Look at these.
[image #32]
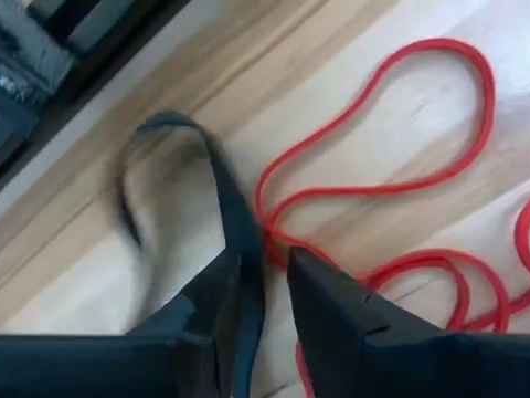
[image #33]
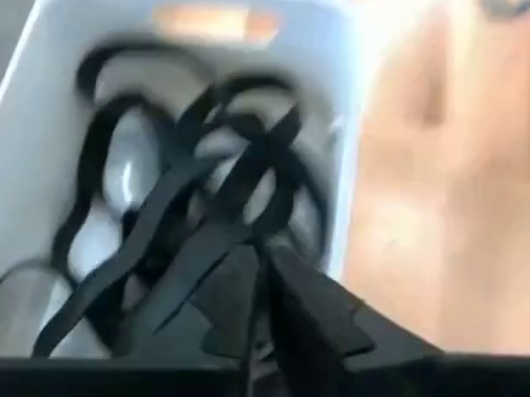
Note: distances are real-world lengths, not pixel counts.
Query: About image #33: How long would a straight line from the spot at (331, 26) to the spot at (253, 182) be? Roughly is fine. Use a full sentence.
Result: Measured point to point, the spot at (331, 26) and the spot at (253, 182) are 72mm apart.
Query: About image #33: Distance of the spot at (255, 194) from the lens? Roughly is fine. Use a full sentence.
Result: Seen from the camera, the spot at (255, 194) lies at a depth of 207mm.
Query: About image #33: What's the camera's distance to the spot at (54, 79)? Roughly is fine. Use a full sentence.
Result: The spot at (54, 79) is at a depth of 194mm.
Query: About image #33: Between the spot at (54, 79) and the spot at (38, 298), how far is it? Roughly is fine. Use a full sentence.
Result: The direct distance between the spot at (38, 298) and the spot at (54, 79) works out to 100mm.
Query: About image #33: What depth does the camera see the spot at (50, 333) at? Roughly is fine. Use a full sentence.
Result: In camera coordinates, the spot at (50, 333) has a depth of 175mm.
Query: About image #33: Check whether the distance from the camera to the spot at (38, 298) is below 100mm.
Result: Nope.
